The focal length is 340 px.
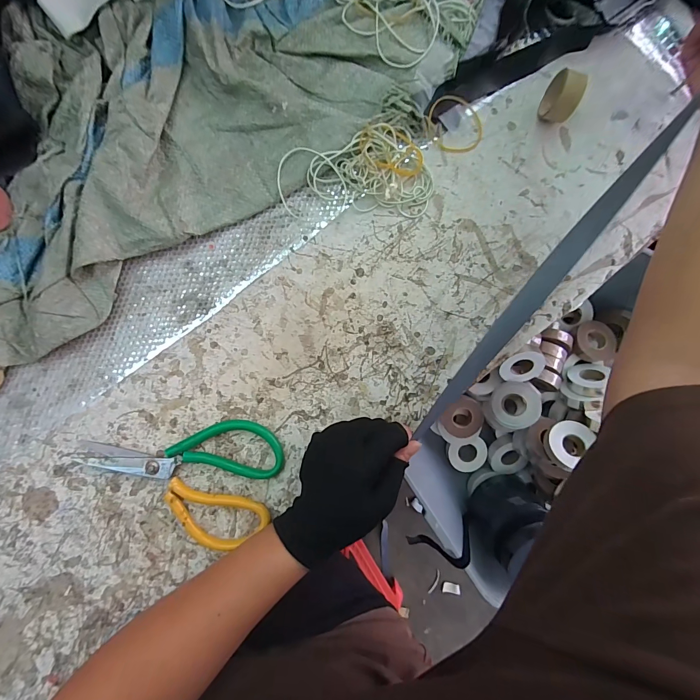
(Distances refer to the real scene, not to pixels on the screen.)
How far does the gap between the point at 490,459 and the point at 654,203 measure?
0.542 meters

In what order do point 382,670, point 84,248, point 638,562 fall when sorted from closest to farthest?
point 638,562, point 84,248, point 382,670

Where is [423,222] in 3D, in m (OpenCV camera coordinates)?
(0.078, -0.135, 0.361)

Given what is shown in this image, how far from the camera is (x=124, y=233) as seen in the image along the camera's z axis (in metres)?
0.327

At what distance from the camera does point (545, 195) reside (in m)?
0.368

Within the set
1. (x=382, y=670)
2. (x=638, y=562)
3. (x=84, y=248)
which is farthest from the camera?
(x=382, y=670)

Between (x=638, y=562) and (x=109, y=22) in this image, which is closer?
(x=638, y=562)

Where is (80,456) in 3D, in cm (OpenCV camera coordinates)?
(-26.2, 10.4, 33.3)

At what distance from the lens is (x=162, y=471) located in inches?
12.89

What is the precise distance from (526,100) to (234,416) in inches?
18.00

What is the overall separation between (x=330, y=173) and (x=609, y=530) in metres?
0.373

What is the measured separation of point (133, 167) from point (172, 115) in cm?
6.8

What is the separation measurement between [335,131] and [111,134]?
208 mm

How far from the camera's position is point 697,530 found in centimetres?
16.5

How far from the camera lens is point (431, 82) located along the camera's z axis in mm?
345

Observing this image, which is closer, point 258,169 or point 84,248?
point 84,248

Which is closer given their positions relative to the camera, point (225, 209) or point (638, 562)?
point (638, 562)

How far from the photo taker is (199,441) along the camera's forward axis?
0.334 m

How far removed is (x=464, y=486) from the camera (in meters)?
0.745

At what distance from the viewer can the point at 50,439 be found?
0.335m

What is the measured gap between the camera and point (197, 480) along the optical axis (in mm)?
336

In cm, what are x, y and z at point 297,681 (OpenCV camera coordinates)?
(-4.8, 30.6, 31.6)

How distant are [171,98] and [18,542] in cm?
45.4
